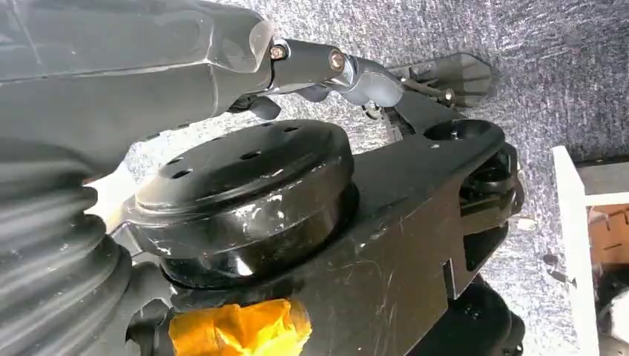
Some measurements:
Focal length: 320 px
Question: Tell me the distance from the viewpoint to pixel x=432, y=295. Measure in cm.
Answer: 19.5

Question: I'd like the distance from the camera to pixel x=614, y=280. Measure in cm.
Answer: 68.4

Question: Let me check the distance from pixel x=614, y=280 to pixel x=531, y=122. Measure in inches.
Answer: 16.0

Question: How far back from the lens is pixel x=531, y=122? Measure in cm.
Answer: 61.5

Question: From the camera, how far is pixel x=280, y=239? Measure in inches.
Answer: 5.2

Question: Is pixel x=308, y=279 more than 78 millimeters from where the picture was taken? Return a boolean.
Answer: True

